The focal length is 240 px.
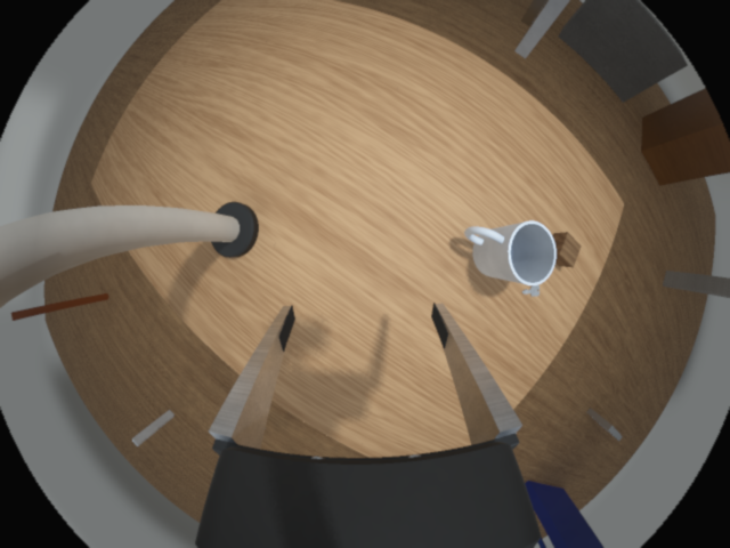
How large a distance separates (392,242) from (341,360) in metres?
0.197

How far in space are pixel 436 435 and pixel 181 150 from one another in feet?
2.463

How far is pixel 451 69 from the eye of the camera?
31.0cm

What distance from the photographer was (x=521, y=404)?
108.7 cm

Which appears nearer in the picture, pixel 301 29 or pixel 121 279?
pixel 301 29

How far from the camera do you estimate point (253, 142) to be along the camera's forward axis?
34.0cm

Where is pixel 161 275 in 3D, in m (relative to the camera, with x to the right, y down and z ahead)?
(-0.416, 0.004, 0.371)

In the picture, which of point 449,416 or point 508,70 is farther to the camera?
point 508,70

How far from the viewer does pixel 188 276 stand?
36.6 centimetres

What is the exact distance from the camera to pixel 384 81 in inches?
12.62

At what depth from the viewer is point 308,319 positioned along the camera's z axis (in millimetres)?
359

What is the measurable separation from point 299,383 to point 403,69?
0.577 metres

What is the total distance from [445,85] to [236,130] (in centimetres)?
38.0

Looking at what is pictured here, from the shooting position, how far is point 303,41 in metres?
0.317

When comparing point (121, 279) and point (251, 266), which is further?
point (121, 279)

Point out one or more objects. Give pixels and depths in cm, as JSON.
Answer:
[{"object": "mug", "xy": [525, 251], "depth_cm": 29.5}, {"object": "cube", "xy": [566, 249], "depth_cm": 28.8}, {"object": "key", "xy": [533, 290], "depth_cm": 33.4}]

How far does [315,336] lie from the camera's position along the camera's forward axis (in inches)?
14.21

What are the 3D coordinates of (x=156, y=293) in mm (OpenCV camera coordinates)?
(-1345, 129, 1150)
